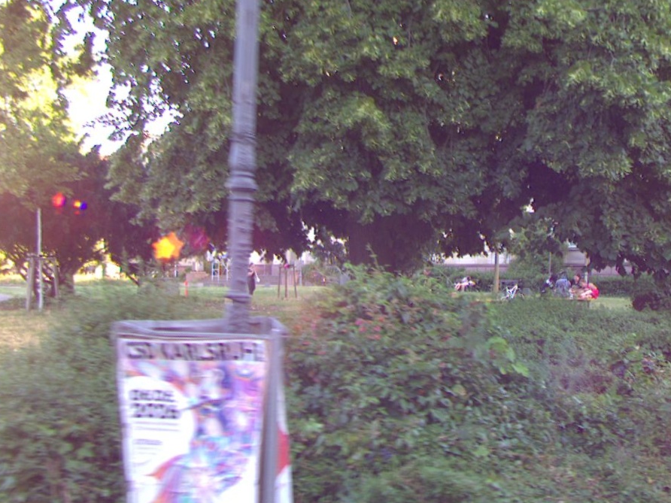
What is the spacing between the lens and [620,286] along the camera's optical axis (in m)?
40.6

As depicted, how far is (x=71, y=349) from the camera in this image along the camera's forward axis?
4946 mm

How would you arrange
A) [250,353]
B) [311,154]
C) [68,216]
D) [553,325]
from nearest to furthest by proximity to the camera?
[250,353] → [553,325] → [311,154] → [68,216]

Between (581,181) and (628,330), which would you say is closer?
(628,330)

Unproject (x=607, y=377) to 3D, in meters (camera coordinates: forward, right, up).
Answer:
(5.86, 2.19, -0.98)

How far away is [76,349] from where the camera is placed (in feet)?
16.3

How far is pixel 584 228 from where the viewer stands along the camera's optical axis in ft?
31.9

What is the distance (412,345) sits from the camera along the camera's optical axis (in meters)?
4.72

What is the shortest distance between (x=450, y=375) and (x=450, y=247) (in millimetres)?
11837

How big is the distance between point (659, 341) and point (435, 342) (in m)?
3.61

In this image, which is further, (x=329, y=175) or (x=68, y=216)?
(x=68, y=216)

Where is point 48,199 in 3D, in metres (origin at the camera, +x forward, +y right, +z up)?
(19.97, -7.43, 1.28)

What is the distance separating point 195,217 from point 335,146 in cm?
259

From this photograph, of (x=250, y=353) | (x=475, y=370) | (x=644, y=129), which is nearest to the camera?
(x=475, y=370)

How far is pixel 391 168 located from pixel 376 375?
17.6ft

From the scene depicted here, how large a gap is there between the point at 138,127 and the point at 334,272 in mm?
8052

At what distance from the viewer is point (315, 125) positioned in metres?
10.1

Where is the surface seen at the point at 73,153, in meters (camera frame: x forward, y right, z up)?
(21.05, -7.14, 2.58)

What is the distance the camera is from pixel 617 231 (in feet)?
31.3

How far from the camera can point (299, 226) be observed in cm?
1424

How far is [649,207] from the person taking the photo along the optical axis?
9.67 meters

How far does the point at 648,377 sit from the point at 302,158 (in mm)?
5397

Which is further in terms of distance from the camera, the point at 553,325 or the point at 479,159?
the point at 479,159
